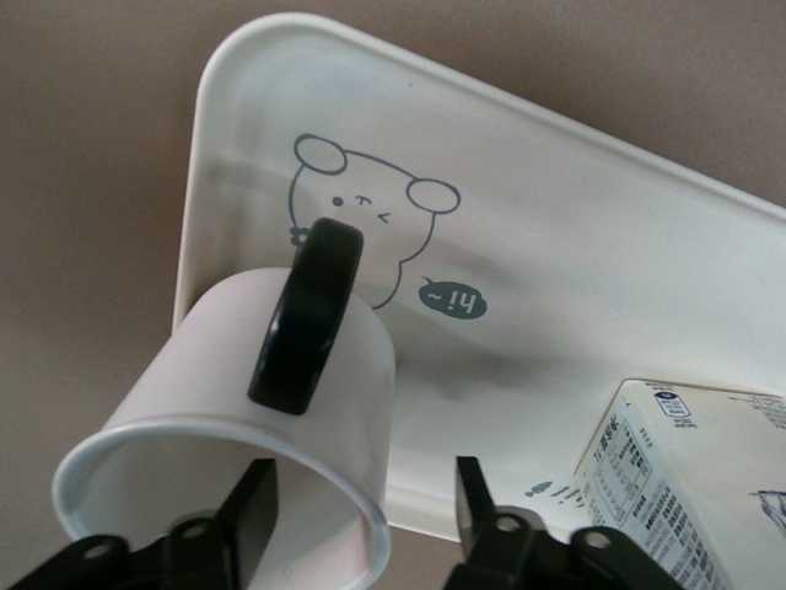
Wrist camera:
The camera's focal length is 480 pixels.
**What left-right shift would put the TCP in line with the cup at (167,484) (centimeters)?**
7.2 cm to the left

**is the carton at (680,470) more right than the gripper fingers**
Yes

